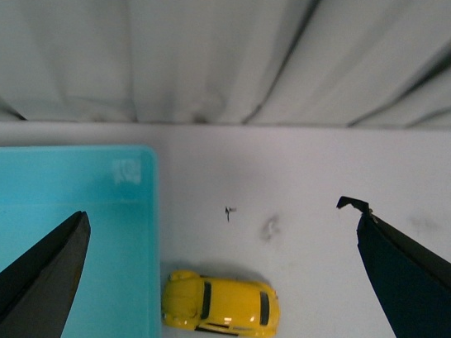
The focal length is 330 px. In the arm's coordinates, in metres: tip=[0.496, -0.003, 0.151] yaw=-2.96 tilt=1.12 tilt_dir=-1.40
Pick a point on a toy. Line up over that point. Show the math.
Toy: at (222, 312)
Going straight down, the gripper lands at: (180, 309)
Error right in the picture ≈ 0.033 m
Error up in the picture ≈ -0.003 m
Picture right, in the arm's axes = (cos(yaw), sin(yaw)) = (cos(-2.96), sin(-2.96)) = (-0.984, -0.181)
Picture up, in the arm's axes = (-sin(yaw), cos(yaw)) = (0.181, -0.984)
Move = error right × picture right + error up × picture up = 0.033 × (-0.984, -0.181) + (-0.003) × (0.181, -0.984) = (-0.033, -0.003) m
Target = tip + move = (0.496, -0.003) + (-0.033, -0.003) = (0.463, -0.006) m
Distance to move = √((-0.033)² + (-0.003)²) = 0.033 m
Lined up to begin with (within 0.02 m)? 0.033 ≥ 0.02, so no
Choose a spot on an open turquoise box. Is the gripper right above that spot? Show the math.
Open turquoise box: at (22, 207)
Going straight down, the gripper lands at: (180, 309)
Error right in the picture ≈ -0.163 m
Error up in the picture ≈ 0.093 m
Picture right, in the arm's axes = (cos(yaw), sin(yaw)) = (cos(-2.96), sin(-2.96)) = (-0.984, -0.181)
Picture up, in the arm's axes = (-sin(yaw), cos(yaw)) = (0.181, -0.984)
Move = error right × picture right + error up × picture up = -0.163 × (-0.984, -0.181) + 0.093 × (0.181, -0.984) = (0.177, -0.062) m
Target = tip + move = (0.496, -0.003) + (0.177, -0.062) = (0.673, -0.065) m
Distance to move = √(0.177² + (-0.062)²) = 0.188 m
Lined up (within 0.02 m)? 0.188 ≥ 0.02, so no
